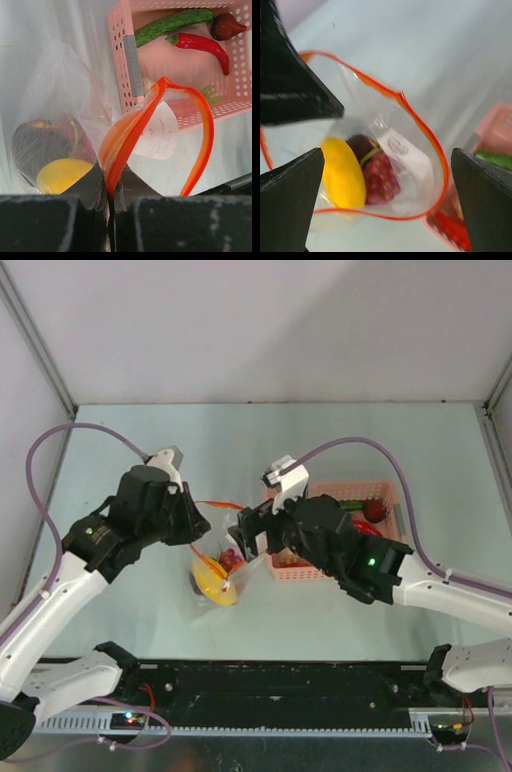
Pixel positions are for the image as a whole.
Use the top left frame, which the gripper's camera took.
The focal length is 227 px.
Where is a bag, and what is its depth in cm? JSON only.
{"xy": [57, 89], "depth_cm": 33.8}
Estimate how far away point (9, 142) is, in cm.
31.4
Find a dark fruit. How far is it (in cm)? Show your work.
Pixel: (226, 26)
Endpoints: (220, 14), (232, 37)
Apparent size = sqrt((232 - 220)**2 + (37 - 14)**2) = 26 px
Physical size ~ 5.1 cm
Depth = focal length * physical size / apparent size = 227 * 5.1 / 26 = 44.5 cm
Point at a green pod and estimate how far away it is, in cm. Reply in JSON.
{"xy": [173, 22], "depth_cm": 38.3}
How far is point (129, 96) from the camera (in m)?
0.346
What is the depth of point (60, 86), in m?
0.339
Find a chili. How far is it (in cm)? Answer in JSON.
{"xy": [204, 46], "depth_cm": 42.2}
